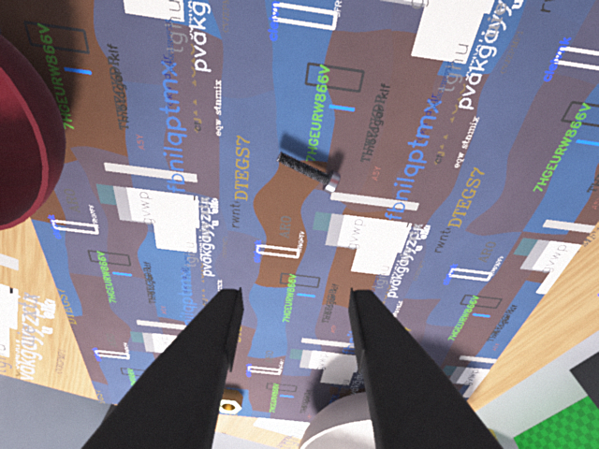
the bolt located at <312, 172> observed depth: 0.213 m
distance from the nut located at <233, 398> to the bolt located at <312, 172>: 0.285 m
closer to camera (the nut located at <233, 398> vs the spot at pixel <1, 183>): the spot at pixel <1, 183>
camera distance the spot at pixel <343, 346> minus the spot at pixel <570, 99>: 0.128 m
the spot at pixel <570, 99> / the spot at pixel <74, 331> distance: 0.451 m
front-most of the spot at pixel <54, 430>, the spot at pixel <2, 103>: the spot at pixel <2, 103>
range to the spot at pixel <151, 16>: 0.177 m
camera range to the spot at pixel <74, 331>: 0.321 m
